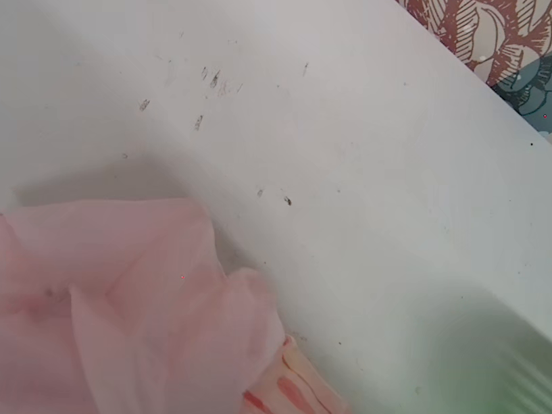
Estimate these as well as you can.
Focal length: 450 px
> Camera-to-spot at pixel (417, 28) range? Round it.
49 cm.
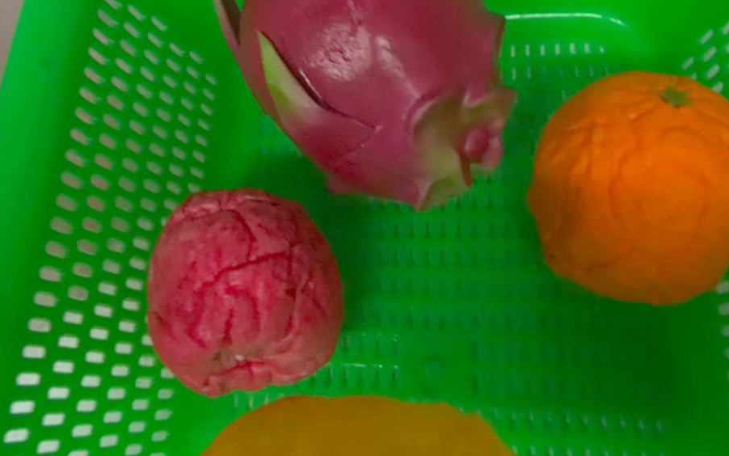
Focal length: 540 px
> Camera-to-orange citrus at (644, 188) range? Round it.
16 cm.
